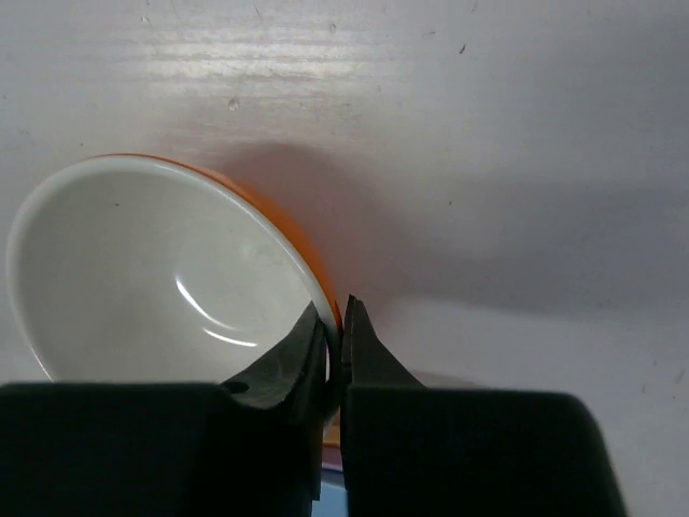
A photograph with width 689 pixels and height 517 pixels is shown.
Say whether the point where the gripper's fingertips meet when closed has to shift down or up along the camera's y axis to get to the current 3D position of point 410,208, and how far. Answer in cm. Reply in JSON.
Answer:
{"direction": "up", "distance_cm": 3.6}

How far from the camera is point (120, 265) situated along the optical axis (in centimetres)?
16.2

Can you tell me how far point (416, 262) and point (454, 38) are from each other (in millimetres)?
78

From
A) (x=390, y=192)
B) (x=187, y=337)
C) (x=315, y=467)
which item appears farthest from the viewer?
(x=187, y=337)

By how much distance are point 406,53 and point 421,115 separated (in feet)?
0.067

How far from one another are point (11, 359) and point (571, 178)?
0.950ft

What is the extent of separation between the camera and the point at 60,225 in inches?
5.47

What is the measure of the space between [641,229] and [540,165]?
1.65 inches

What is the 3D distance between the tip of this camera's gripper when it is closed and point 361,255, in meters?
0.027

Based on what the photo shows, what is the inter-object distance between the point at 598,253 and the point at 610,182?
2.6 cm

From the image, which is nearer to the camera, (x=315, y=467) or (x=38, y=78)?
(x=315, y=467)

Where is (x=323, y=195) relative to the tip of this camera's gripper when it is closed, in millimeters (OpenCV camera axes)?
(-6, -42, 11)

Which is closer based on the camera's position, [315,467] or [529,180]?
[315,467]

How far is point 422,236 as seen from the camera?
159 millimetres

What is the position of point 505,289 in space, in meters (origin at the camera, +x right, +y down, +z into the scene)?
(0.058, 0.013, 0.161)

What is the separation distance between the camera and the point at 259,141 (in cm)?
15.7

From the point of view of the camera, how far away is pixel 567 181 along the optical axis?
14.2 cm

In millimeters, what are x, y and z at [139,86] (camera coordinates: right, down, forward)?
(-80, -64, 158)

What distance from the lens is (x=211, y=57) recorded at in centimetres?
14.9

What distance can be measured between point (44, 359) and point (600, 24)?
0.703 feet

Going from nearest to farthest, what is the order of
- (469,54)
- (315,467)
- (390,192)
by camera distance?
(315,467)
(469,54)
(390,192)

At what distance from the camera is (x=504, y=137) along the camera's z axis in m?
0.141

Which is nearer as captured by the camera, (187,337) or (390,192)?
(390,192)

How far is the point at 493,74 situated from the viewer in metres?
0.134

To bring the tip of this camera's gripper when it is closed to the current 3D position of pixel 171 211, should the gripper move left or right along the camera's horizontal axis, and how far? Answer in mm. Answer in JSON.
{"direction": "left", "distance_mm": 63}

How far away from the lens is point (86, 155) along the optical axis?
173 mm

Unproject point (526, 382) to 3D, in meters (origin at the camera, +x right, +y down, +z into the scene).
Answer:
(0.073, 0.053, 0.175)
